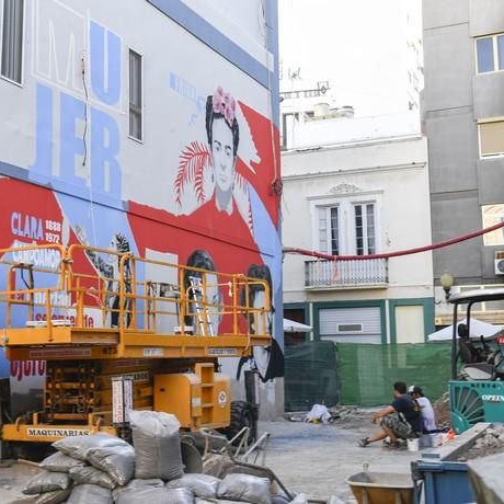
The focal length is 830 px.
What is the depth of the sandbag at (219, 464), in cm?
829.7
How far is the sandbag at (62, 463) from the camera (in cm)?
791.8
